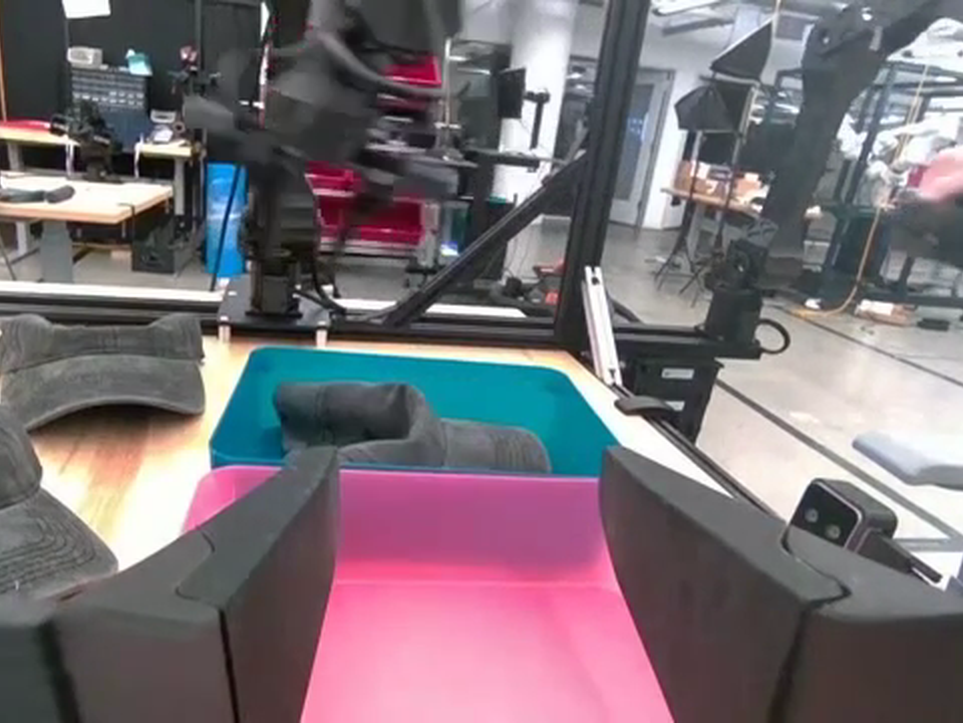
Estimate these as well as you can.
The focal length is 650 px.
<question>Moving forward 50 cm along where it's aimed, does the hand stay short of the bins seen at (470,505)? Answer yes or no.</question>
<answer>no</answer>
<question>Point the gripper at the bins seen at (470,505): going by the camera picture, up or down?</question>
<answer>down</answer>
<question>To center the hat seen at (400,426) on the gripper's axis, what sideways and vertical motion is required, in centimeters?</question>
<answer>2.0 cm to the left / 12.0 cm down</answer>
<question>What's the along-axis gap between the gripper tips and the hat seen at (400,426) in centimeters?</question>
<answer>about 27.7 cm</answer>
